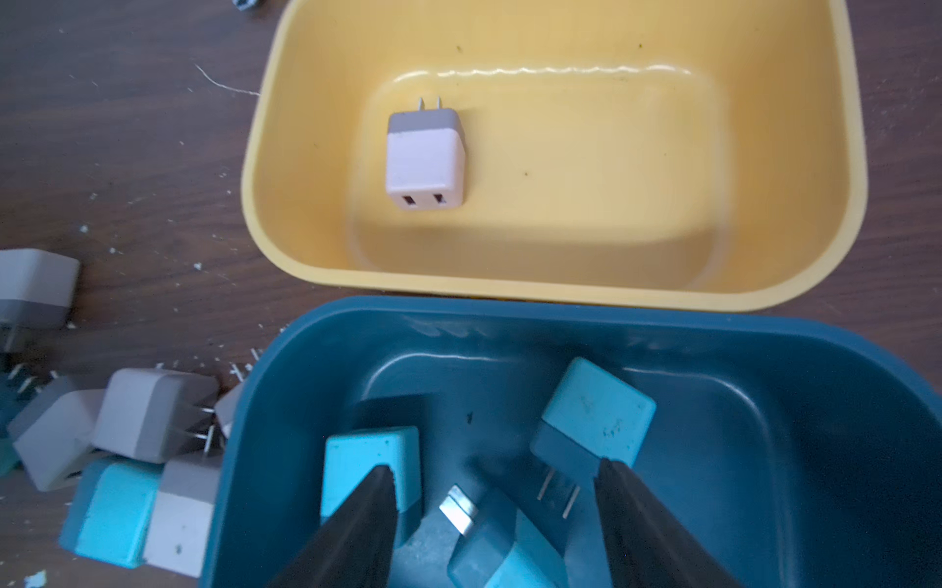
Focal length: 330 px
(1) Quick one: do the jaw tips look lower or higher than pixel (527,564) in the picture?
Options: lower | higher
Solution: higher
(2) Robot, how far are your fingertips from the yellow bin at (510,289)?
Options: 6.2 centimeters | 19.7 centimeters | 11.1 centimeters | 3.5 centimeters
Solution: 6.2 centimeters
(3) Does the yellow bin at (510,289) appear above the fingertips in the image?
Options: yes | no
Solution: yes
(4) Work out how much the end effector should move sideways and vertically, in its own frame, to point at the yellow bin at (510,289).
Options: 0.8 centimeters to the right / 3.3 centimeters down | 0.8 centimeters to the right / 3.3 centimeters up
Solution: 0.8 centimeters to the right / 3.3 centimeters up
